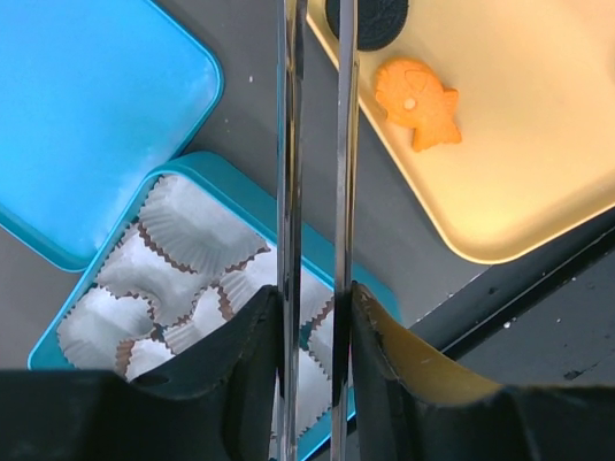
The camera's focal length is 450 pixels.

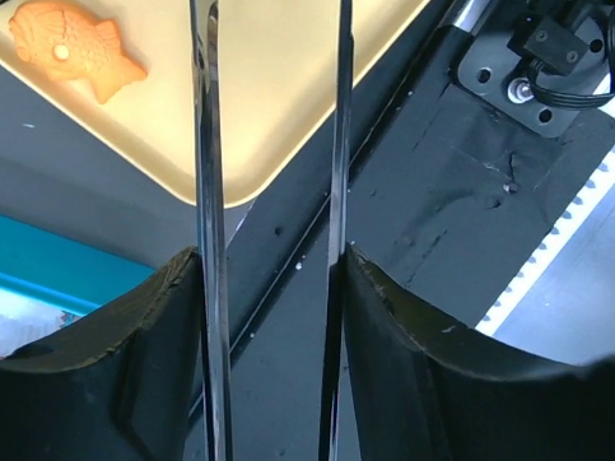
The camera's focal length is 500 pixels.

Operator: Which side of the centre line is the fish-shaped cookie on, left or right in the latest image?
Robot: Left
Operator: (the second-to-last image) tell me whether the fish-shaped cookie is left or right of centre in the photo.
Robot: Right
